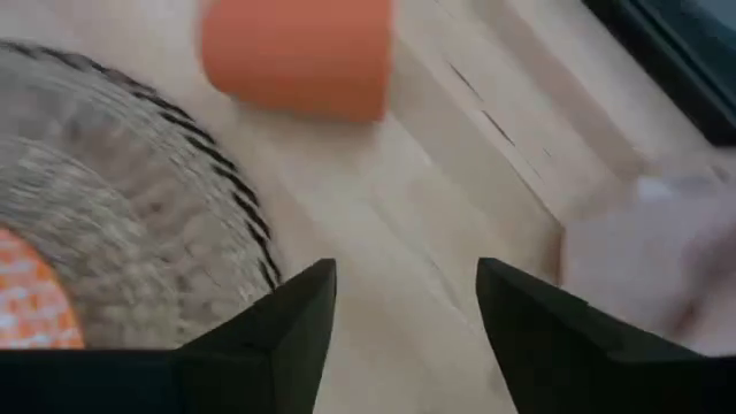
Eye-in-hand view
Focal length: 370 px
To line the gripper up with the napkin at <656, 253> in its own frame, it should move 19.2 centimetres to the right and 6.6 centimetres down.
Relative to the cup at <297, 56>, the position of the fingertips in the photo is lower.
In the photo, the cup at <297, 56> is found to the left of the gripper.
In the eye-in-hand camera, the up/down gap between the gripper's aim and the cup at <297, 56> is 6.2 centimetres up.
